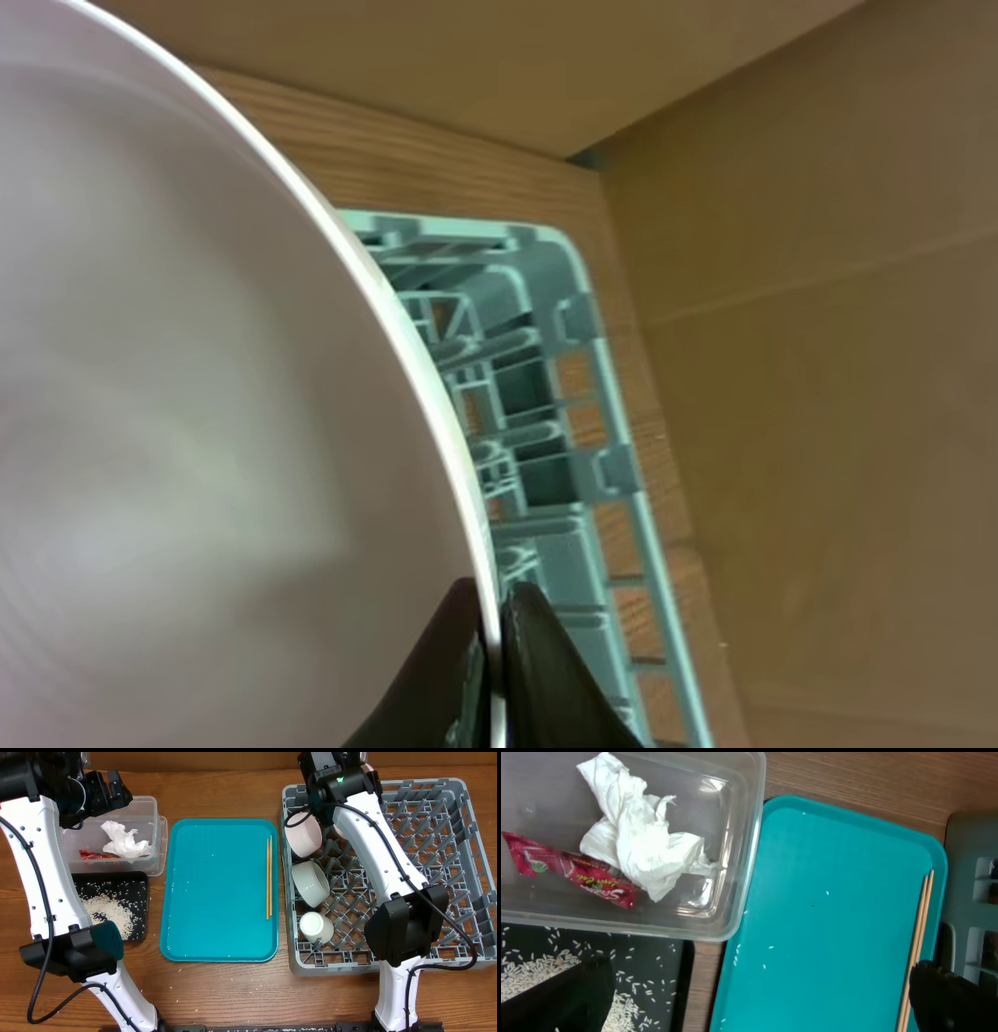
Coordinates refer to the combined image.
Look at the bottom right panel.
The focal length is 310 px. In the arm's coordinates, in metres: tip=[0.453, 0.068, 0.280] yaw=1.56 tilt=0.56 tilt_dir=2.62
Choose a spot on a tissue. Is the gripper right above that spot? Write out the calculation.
Tissue: pixel (638, 833)
Going straight down, the gripper lands at: (692, 896)
Error right in the image: about -0.057 m
Error up in the image: about 0.066 m
Image right, in the arm's axes = (cos(yaw), sin(yaw)) = (cos(1.56), sin(1.56)) = (0.011, 1.000)
Image up, in the arm's axes = (-sin(yaw), cos(yaw)) = (-1.000, 0.011)
Move = error right * image right + error up * image up = -0.057 * (0.011, 1.000) + 0.066 * (-1.000, 0.011) = (-0.067, -0.056) m
Goal = tip + move = (0.453, 0.068) + (-0.067, -0.056) = (0.386, 0.012) m
Distance to move = sqrt((-0.067)^2 + (-0.056)^2) = 0.087 m
Lined up (within 0.02 m)? 0.087 >= 0.02, so no
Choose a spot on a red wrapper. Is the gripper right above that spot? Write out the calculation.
Red wrapper: pixel (571, 867)
Going straight down, the gripper lands at: (692, 896)
Error right in the image: about -0.117 m
Error up in the image: about 0.032 m
Image right, in the arm's axes = (cos(yaw), sin(yaw)) = (cos(1.56), sin(1.56)) = (0.011, 1.000)
Image up, in the arm's axes = (-sin(yaw), cos(yaw)) = (-1.000, 0.011)
Move = error right * image right + error up * image up = -0.117 * (0.011, 1.000) + 0.032 * (-1.000, 0.011) = (-0.033, -0.117) m
Goal = tip + move = (0.453, 0.068) + (-0.033, -0.117) = (0.420, -0.049) m
Distance to move = sqrt((-0.033)^2 + (-0.117)^2) = 0.122 m
Lined up (within 0.02 m)? 0.122 >= 0.02, so no
